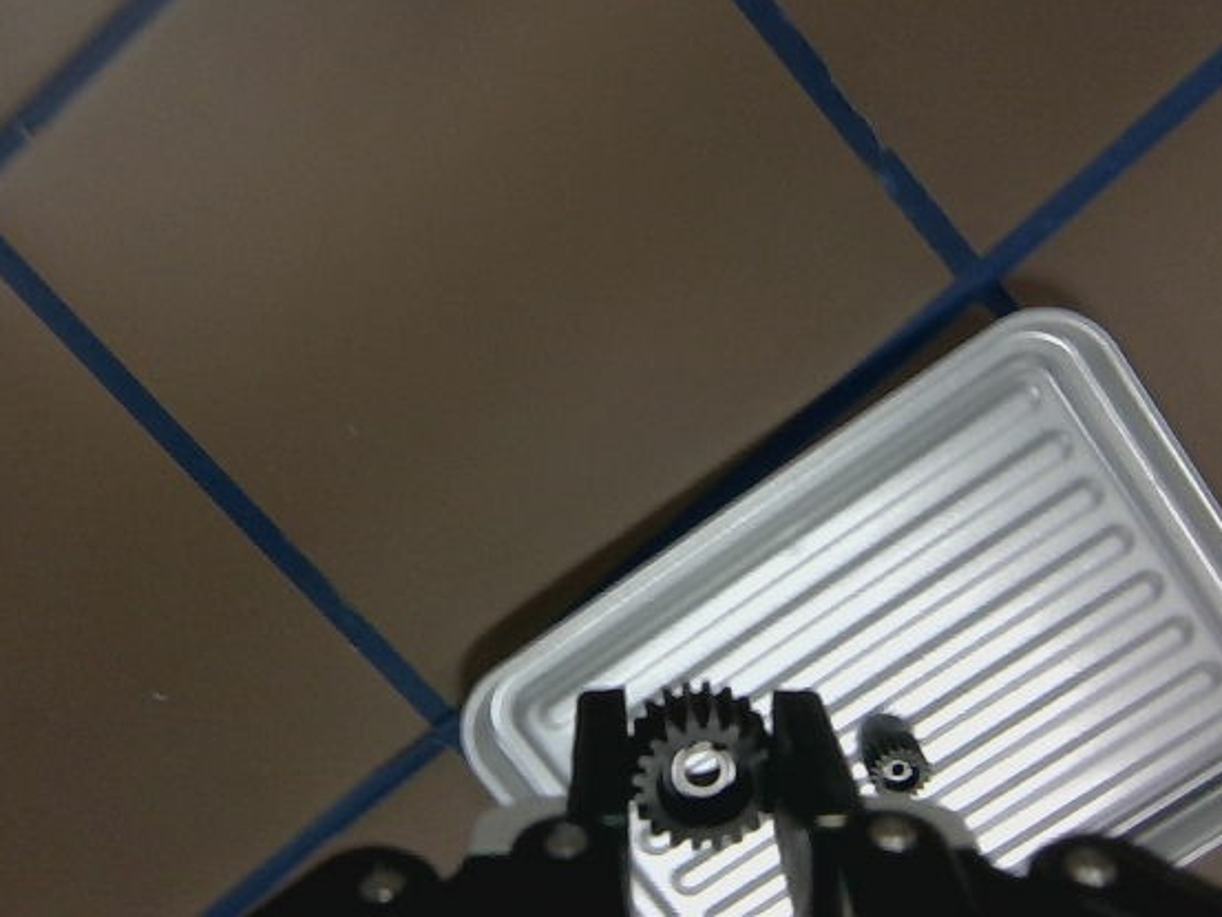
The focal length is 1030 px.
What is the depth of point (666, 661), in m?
0.363
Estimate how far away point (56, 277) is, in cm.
34.4
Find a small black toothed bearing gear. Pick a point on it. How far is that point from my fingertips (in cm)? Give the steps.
Where the fingertips would meet: at (698, 756), depth ≈ 16.0 cm
Small black toothed bearing gear: at (699, 741), depth ≈ 14.4 cm
Forward = object depth - fingertip depth = 14.4 - 16.0 = -1.6 cm
Right of the fingertips ≈ -0.1 cm
Down from the fingertips ≈ -0.8 cm
Total distance = sqrt(forward^2 + right^2 + down^2) = sqrt((-1.6)^2 + (-0.1)^2 + (-0.8)^2) = 1.8 cm
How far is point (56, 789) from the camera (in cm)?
37.8
